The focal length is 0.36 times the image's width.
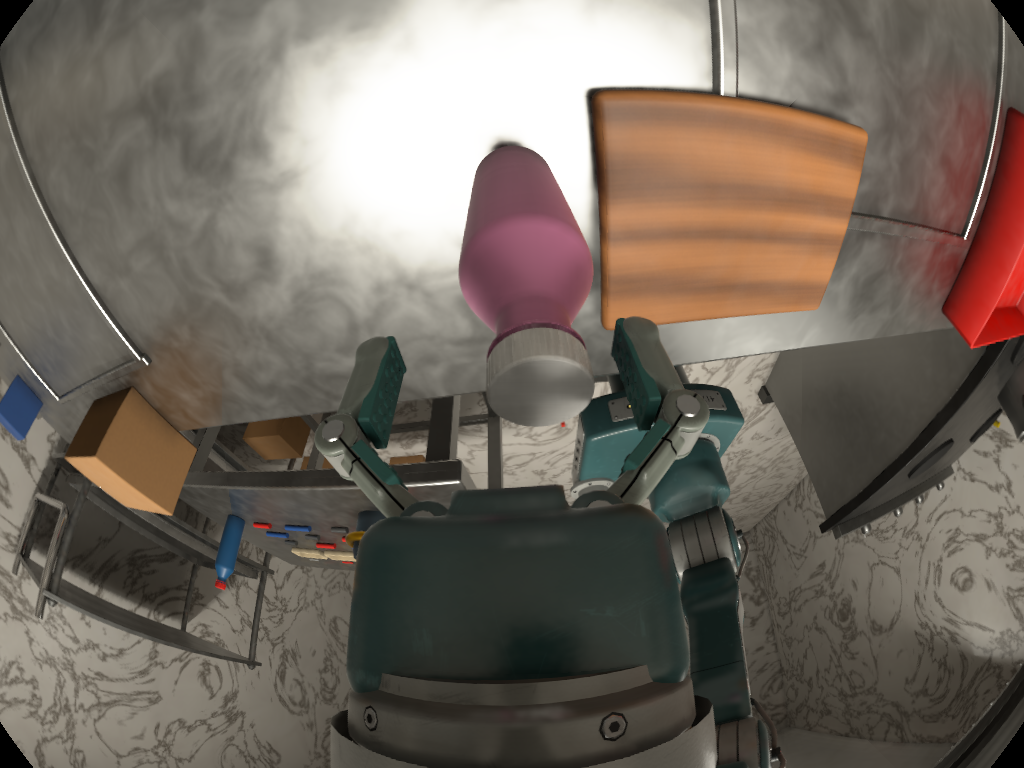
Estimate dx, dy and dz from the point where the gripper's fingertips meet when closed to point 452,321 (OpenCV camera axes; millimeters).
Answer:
(-53, -43, 213)

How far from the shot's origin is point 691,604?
0.381 m

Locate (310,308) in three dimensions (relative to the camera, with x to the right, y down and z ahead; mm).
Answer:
(-191, -71, 309)

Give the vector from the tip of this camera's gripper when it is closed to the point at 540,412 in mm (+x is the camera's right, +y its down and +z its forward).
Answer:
(10, 22, -10)

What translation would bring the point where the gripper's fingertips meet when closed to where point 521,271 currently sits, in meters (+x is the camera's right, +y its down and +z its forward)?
(0.005, -0.023, -0.001)

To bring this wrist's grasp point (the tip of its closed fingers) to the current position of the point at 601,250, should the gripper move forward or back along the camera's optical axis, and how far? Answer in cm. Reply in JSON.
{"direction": "forward", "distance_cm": 14.0}

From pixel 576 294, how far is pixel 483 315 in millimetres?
35

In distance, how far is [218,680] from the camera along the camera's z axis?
4.377ft

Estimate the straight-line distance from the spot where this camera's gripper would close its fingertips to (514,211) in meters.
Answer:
0.052

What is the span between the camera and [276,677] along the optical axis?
1.859m

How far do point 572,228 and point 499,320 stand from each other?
0.160 feet

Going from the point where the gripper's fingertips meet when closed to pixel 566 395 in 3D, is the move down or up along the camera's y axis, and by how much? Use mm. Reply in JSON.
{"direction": "down", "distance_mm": 17}

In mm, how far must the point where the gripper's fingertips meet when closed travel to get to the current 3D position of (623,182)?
170

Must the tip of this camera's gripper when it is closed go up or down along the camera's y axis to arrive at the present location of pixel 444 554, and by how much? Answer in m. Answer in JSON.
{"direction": "down", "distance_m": 0.041}

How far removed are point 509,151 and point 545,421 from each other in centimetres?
18.1

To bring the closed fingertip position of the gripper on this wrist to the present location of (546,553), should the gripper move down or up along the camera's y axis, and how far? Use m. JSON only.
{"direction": "down", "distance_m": 0.041}

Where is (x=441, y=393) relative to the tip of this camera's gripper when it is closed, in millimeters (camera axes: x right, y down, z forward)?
(-77, 24, 288)

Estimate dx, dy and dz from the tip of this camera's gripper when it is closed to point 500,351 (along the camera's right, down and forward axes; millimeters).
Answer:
(-1, 5, -19)

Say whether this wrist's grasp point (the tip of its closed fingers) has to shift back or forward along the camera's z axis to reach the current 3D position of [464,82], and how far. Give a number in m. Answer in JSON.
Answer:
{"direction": "forward", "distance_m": 0.062}

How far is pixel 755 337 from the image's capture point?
356 mm
